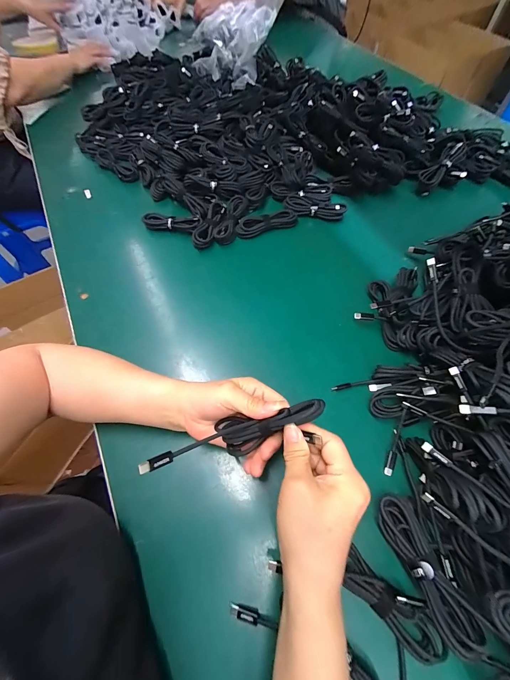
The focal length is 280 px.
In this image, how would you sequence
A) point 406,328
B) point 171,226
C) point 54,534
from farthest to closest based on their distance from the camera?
point 171,226
point 406,328
point 54,534

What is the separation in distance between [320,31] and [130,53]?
725 millimetres

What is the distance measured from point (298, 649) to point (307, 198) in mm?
587

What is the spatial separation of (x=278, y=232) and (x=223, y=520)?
0.496m

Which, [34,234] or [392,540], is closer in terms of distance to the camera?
[392,540]

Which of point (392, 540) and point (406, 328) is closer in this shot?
point (392, 540)

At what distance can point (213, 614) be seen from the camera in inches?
10.70

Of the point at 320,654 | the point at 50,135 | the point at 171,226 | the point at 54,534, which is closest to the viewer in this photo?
the point at 320,654

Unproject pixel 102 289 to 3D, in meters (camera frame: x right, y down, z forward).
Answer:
(-0.351, -0.116, 0.638)

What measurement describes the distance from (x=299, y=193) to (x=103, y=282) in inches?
18.32

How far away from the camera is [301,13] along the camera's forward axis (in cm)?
108.0

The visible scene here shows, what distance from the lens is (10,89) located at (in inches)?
25.21

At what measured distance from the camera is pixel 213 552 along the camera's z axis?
0.299 meters

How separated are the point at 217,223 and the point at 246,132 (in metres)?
0.202

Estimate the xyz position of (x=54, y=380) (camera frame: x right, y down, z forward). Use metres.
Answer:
(-0.216, 0.043, 0.301)

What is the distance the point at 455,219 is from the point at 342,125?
11.69 inches

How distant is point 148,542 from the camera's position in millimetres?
294

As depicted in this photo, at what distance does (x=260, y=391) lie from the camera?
0.292 m

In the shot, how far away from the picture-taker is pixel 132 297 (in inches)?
26.13

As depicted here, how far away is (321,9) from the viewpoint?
42.29 inches

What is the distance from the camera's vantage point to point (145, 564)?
284mm

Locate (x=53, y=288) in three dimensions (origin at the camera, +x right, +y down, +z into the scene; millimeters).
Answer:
(-689, -177, 952)

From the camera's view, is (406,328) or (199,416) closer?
(199,416)
